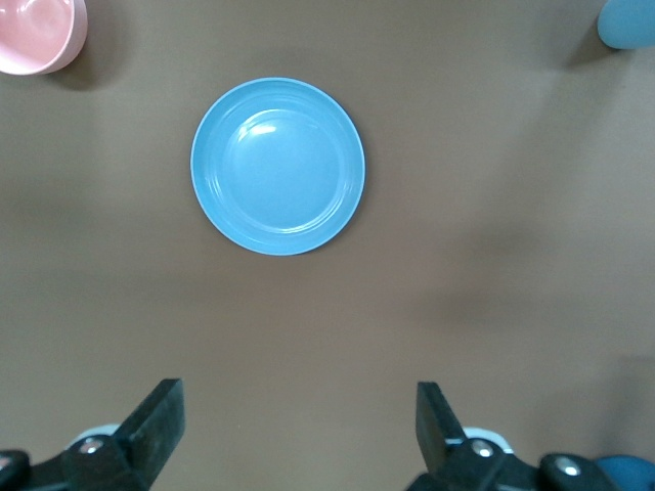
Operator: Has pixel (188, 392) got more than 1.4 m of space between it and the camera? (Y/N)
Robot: N.
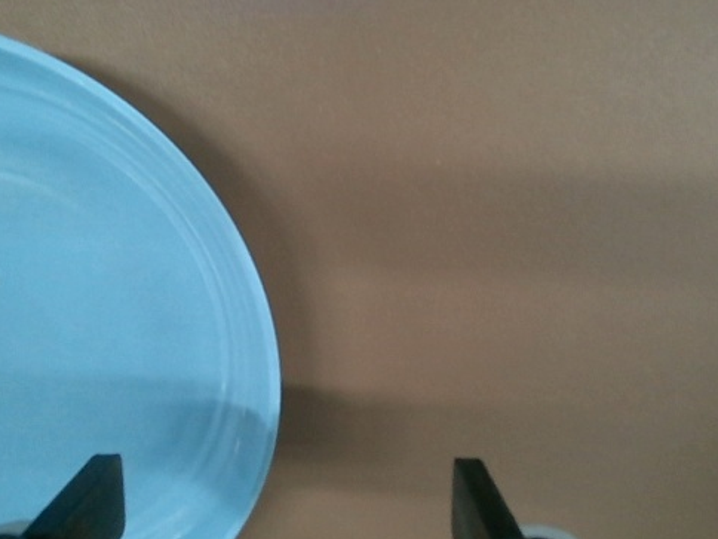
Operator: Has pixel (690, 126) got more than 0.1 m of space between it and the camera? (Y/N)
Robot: Y.
